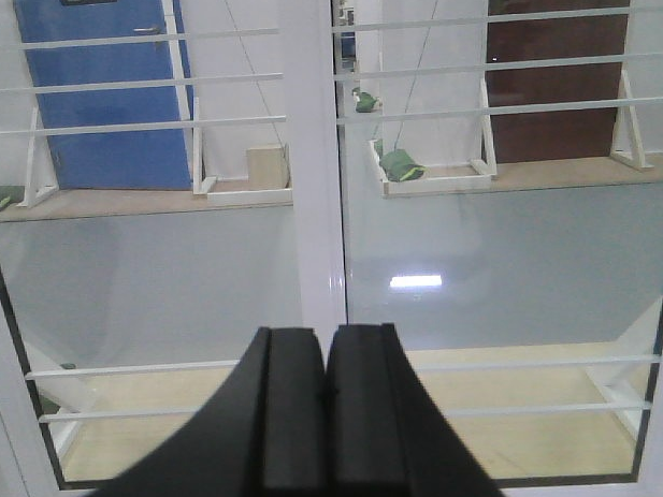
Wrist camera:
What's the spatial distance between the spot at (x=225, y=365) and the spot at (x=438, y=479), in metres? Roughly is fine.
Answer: I get 1.01 metres.
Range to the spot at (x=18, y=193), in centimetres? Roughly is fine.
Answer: Approximately 90 centimetres.
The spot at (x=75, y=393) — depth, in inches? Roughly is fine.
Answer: Its depth is about 42 inches.
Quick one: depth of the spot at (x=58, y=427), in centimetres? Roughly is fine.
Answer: The depth is 112 centimetres.
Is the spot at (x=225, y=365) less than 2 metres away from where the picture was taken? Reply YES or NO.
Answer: YES
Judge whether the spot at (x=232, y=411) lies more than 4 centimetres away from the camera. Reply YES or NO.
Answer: YES
